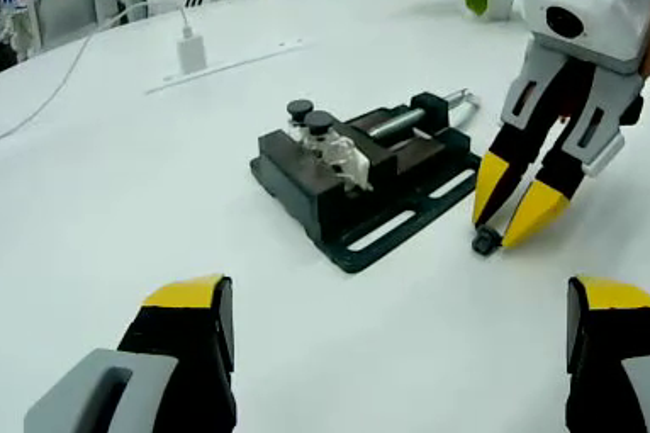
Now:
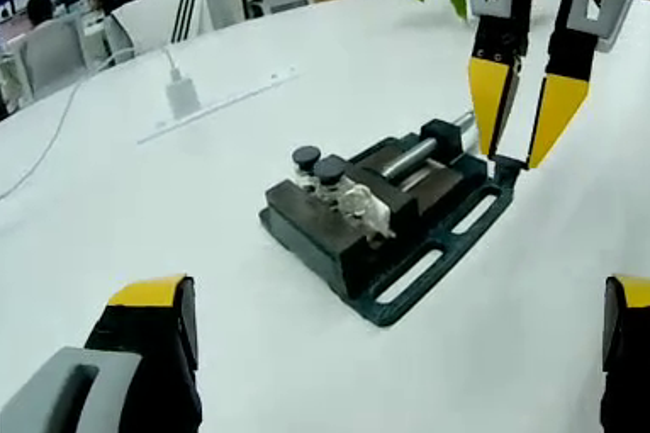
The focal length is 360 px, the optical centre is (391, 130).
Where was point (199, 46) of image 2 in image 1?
[212, 12]
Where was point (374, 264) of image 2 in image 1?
[350, 215]
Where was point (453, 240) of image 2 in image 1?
[429, 203]
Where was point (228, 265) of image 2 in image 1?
[215, 206]
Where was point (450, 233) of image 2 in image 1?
[426, 197]
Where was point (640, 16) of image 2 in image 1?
hidden
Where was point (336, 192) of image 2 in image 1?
[323, 142]
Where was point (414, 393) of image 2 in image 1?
[371, 337]
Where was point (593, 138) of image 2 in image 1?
hidden
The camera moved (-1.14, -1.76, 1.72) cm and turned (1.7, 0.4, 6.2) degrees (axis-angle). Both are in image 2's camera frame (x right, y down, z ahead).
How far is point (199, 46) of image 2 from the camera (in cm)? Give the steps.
Same point in image 1: (212, 12)
Lens distortion: too large to triangulate
Depth by eye: about 84.4 cm
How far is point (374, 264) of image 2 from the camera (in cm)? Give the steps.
Same point in image 1: (350, 215)
Lens distortion: too large to triangulate
Depth by eye: about 20.0 cm
